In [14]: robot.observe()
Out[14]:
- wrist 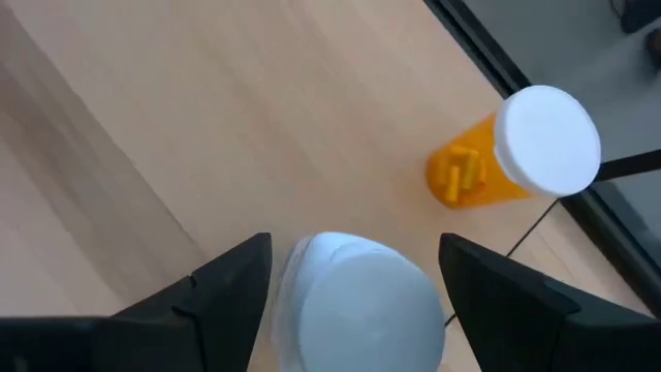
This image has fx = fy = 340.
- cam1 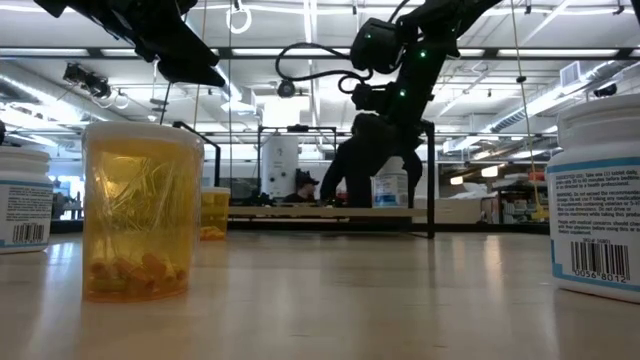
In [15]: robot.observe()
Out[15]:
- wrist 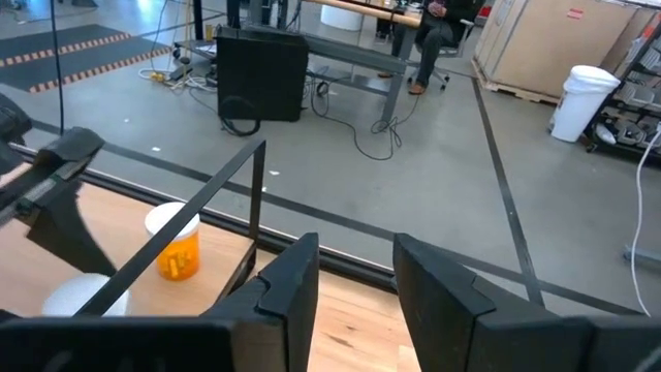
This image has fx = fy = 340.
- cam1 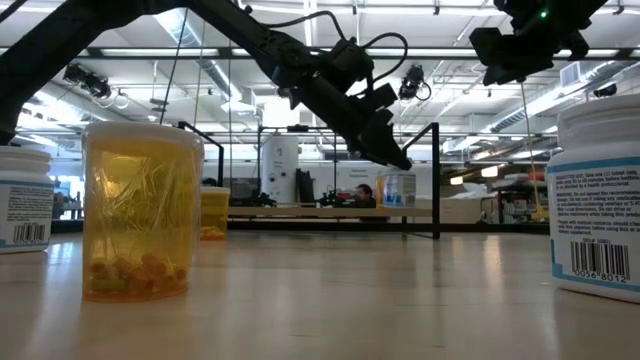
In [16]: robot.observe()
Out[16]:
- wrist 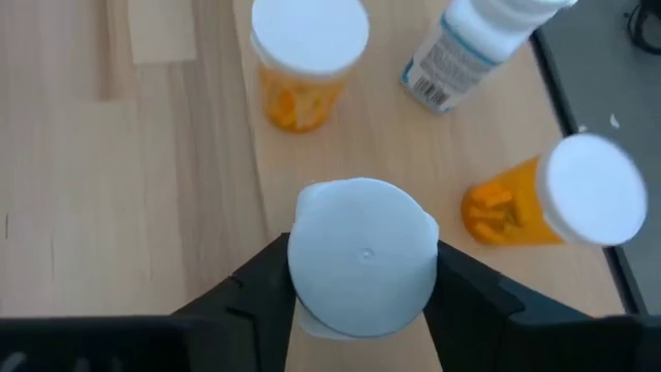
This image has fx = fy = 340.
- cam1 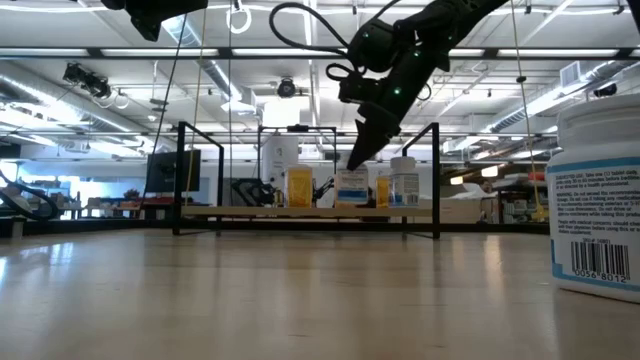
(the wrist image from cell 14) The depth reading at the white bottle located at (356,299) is 8cm.
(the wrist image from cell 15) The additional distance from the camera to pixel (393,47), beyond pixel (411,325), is 232cm.
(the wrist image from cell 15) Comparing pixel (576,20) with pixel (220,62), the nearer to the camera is pixel (220,62).
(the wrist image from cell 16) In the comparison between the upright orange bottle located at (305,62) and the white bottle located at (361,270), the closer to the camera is the white bottle.
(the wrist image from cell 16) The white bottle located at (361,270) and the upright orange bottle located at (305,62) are 8cm apart.
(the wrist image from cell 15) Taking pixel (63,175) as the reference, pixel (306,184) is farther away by 171cm.
